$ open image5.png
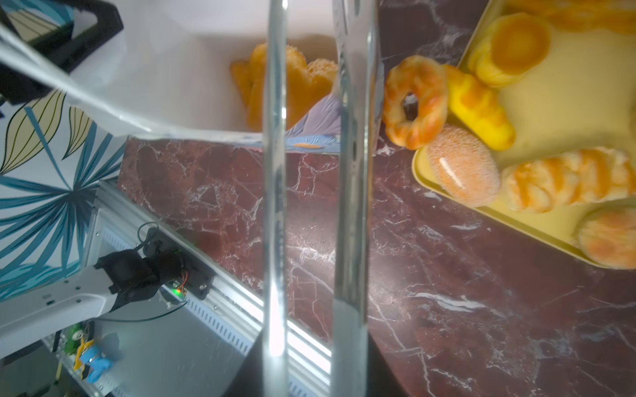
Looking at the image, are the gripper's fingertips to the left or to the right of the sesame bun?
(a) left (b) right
(a) left
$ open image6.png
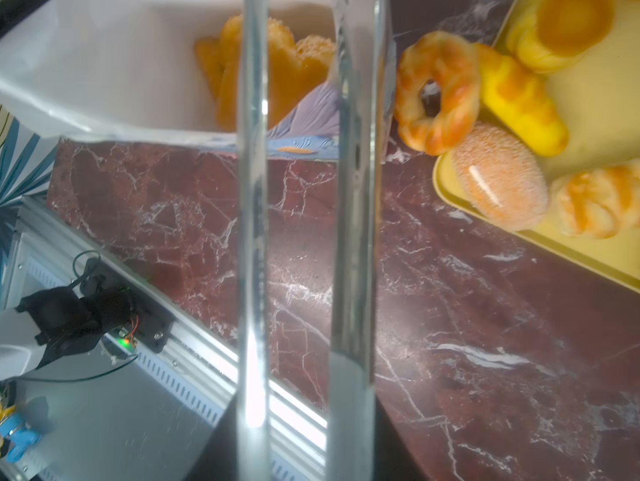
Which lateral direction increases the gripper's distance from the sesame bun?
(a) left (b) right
(a) left
